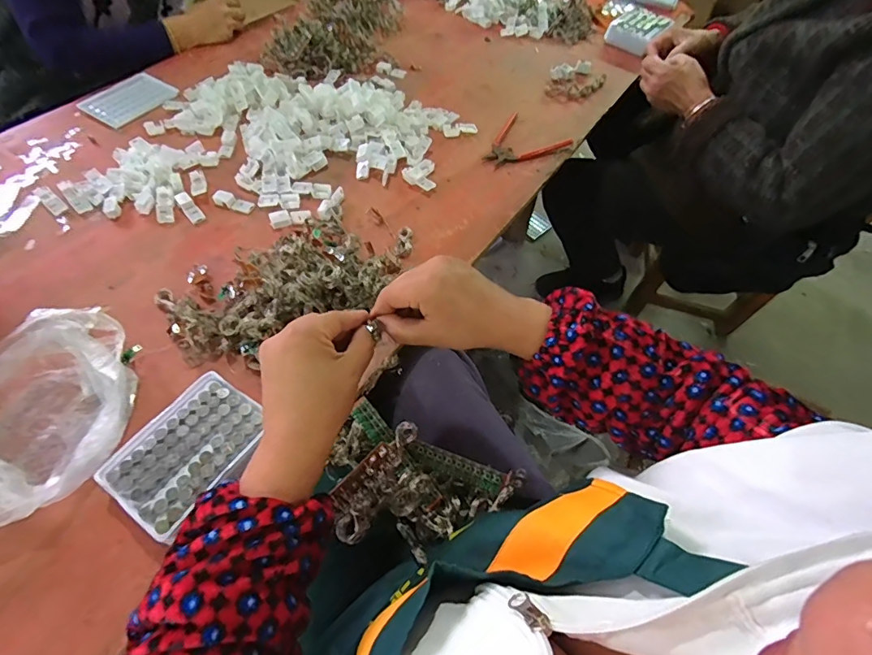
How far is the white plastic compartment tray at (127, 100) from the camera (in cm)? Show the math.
Edge pixels: (77, 107), (179, 90)
Real size across the line of sight ≈ 17.2 cm
Apparent size = √((179 - 77)² + (107 - 90)²) = 103 px
Focal length ≈ 460 px
Depth = focal length · real size / apparent size = 460 · 17.2 / 103 = 76.8 cm
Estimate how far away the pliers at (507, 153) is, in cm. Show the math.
Edge pixels: (507, 120), (570, 148)
Real size across the line of sight ≈ 11.0 cm
Apparent size = √((570 - 507)² + (148 - 120)²) = 69 px
Depth = focal length · real size / apparent size = 460 · 11.0 / 69 = 73.3 cm
